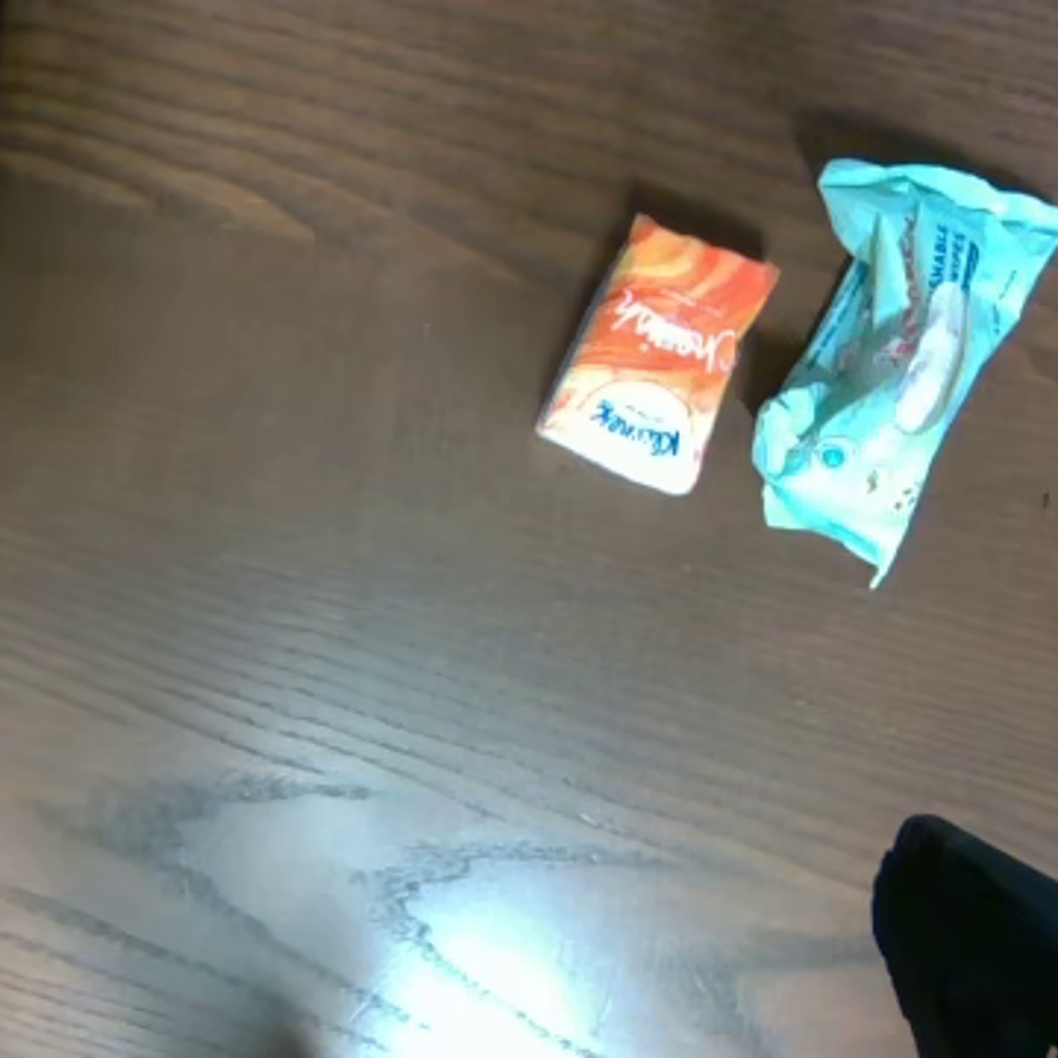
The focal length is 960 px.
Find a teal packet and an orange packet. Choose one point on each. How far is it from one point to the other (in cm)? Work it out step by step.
Teal packet: pixel (953, 239), depth ~ 26.9 cm
Orange packet: pixel (633, 407), depth ~ 28.8 cm
Offset across the image ~ 9.8 cm
Depth offset = 28.8 - 26.9 = 1.9 cm
Distance = sqrt(offset across the image**2 + depth offset**2) = sqrt(9.8**2 + 1.9**2) = 10.0 cm
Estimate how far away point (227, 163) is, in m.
0.331
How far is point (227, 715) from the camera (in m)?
0.336
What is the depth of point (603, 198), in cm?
31.9
